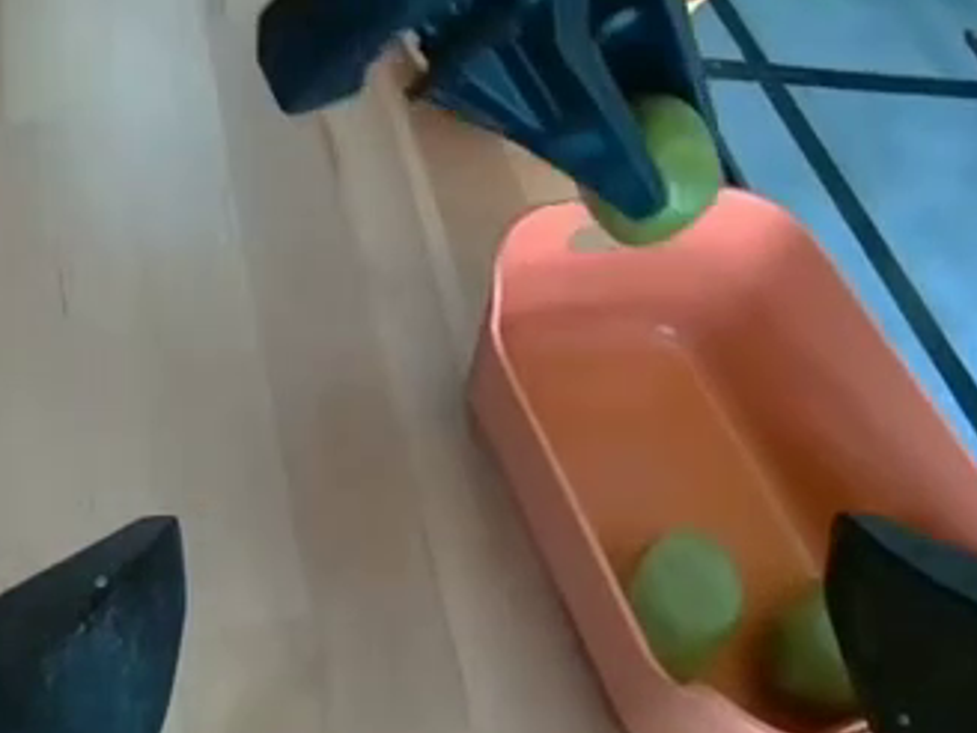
To be level with the orange basket at 695,394, the gripper must still advance 30.2 centimetres.
In this camera frame, the fingers aim at the lime at 683,591 once they move down.
Relative to the gripper, the orange basket at 695,394 is on the right.
Lining my fingers up with the lime at 683,591 takes a sideways move of 8.1 centimetres to the right.
